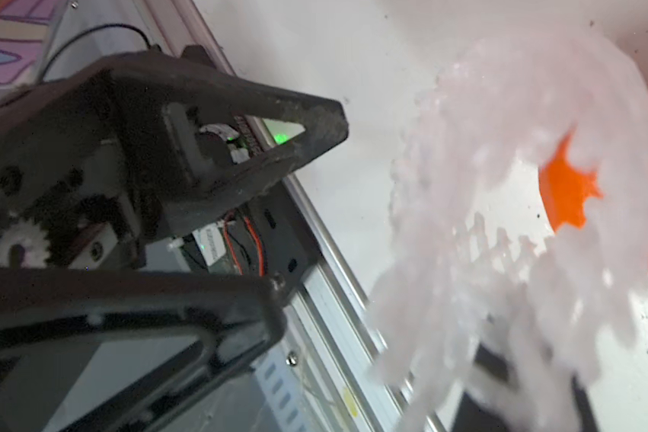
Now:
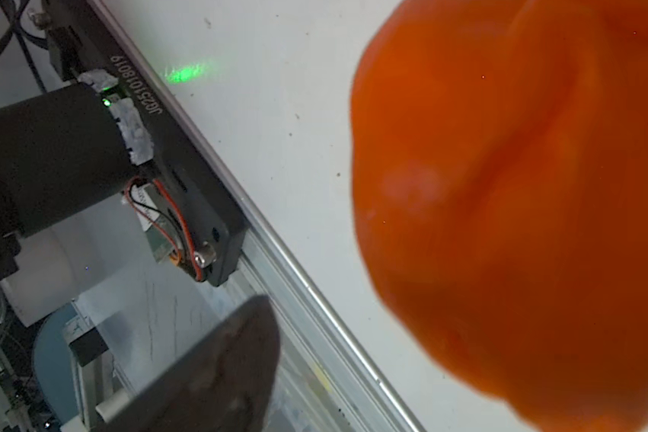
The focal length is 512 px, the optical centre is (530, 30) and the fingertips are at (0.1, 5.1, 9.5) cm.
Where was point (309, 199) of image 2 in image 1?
[382, 231]
